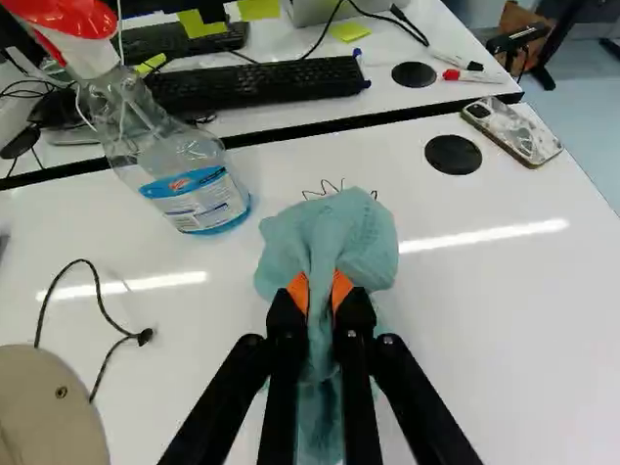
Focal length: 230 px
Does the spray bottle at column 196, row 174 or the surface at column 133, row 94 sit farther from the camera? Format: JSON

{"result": "spray bottle at column 196, row 174"}

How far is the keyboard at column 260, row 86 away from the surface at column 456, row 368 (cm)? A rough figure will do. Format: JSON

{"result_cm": 54}

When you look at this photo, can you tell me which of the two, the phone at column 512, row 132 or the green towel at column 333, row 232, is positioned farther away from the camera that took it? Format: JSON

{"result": "phone"}

